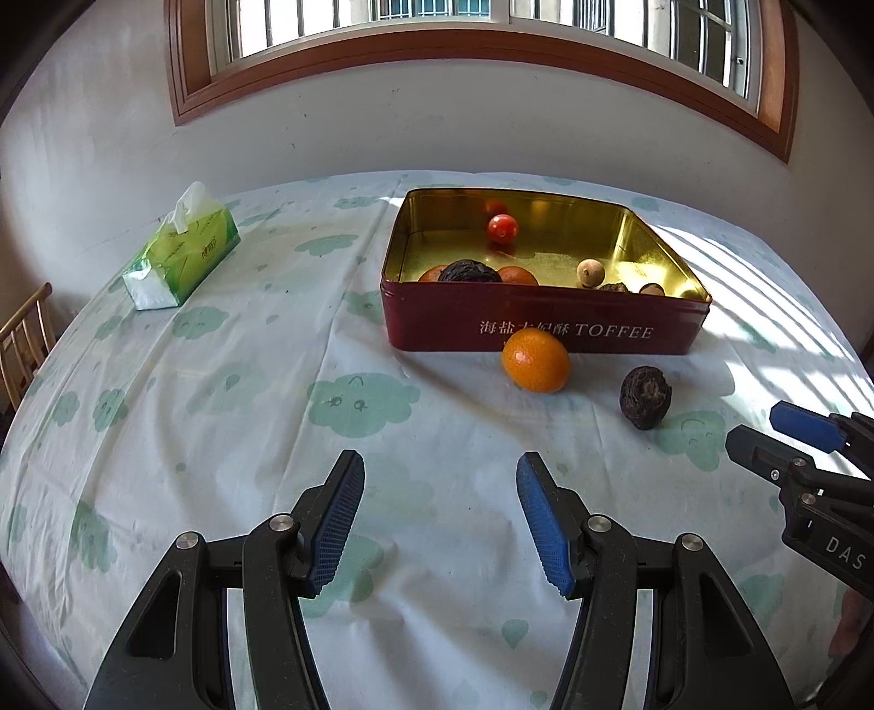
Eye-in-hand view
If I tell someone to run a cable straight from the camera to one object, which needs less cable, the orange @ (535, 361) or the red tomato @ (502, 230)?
the orange
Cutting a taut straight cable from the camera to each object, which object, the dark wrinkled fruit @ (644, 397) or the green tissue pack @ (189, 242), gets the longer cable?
the green tissue pack
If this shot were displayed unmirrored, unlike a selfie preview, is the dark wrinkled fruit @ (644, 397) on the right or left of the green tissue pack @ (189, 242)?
right
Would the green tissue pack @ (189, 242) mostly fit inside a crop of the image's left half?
yes
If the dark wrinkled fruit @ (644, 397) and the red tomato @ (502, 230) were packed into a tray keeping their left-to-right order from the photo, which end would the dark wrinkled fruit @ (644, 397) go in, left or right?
right
